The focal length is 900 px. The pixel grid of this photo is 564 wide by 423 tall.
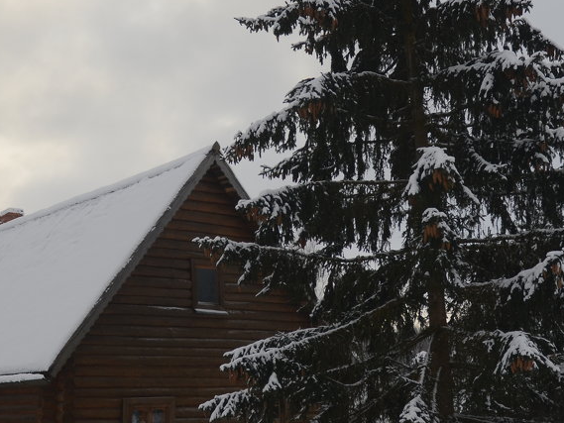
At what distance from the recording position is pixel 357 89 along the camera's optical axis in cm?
1426

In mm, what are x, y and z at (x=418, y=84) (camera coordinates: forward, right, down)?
(14426, 2218, -2056)

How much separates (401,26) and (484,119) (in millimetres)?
2189

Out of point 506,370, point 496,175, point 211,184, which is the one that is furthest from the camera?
point 211,184

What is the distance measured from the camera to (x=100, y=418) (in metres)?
17.4

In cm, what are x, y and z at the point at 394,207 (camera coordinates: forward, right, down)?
(1457, 183, -7)

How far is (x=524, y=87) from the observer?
1296 centimetres

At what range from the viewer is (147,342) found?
18.3 metres

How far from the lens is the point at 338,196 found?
14.1 m

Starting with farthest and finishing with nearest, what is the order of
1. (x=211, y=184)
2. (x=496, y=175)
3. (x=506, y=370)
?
(x=211, y=184) → (x=496, y=175) → (x=506, y=370)

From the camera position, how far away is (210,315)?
19.2 metres

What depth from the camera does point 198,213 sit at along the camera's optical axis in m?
19.4

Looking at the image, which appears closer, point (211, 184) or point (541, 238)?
point (541, 238)

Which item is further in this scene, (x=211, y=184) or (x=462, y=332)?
(x=211, y=184)

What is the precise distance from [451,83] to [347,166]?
7.35ft

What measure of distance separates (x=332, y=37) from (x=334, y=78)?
4.02ft

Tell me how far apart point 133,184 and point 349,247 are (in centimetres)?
786

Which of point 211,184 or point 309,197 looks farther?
point 211,184

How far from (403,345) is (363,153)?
3.34 m

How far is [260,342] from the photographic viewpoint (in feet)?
44.5

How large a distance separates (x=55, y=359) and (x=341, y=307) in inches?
206

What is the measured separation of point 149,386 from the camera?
715 inches

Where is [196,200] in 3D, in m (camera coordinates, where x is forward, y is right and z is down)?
(19.48, -1.84, -0.24)
